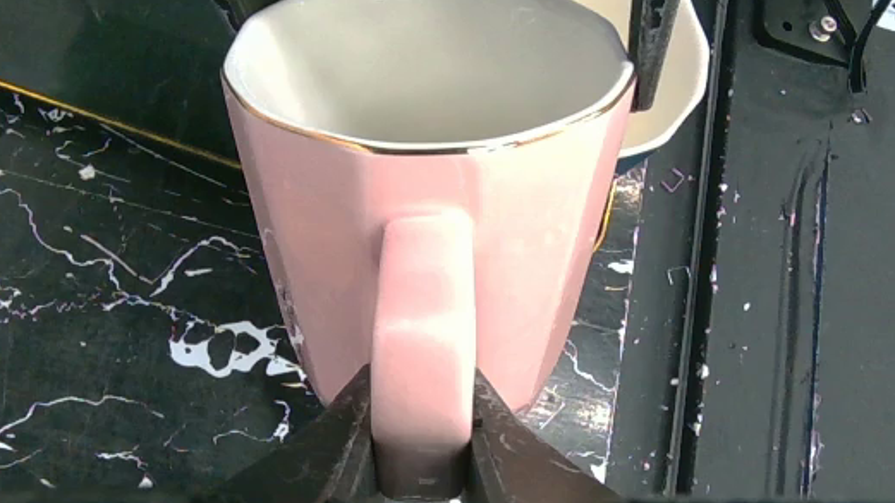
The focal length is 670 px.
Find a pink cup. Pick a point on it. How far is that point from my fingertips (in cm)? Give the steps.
Where the fingertips would meet: at (421, 385), depth ≈ 14.9 cm
Pink cup: at (430, 121), depth ≈ 17.3 cm
Ahead = object depth - fingertip depth = 17.3 - 14.9 = 2.4 cm
Right of the fingertips ≈ 0.2 cm
Down from the fingertips ≈ -6.5 cm
Total distance = sqrt(ahead^2 + right^2 + down^2) = sqrt(2.4^2 + 0.2^2 + (-6.5)^2) = 6.9 cm
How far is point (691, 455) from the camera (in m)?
0.321
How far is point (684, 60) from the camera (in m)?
0.226
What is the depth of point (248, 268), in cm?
29.6
